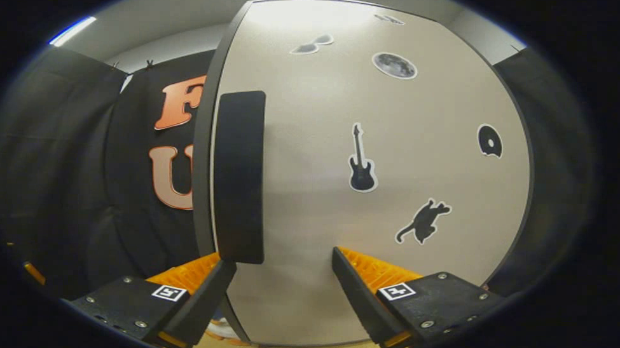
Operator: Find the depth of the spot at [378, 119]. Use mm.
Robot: Roughly 170 millimeters.
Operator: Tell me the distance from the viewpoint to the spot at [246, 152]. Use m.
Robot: Roughly 0.118 meters.
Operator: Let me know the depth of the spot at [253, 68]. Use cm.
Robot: Roughly 17.0 centimeters.
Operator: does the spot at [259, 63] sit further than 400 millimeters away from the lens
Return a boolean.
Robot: False
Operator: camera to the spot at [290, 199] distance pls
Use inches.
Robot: Roughly 6.3 inches.
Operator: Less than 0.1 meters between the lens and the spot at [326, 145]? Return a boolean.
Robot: False
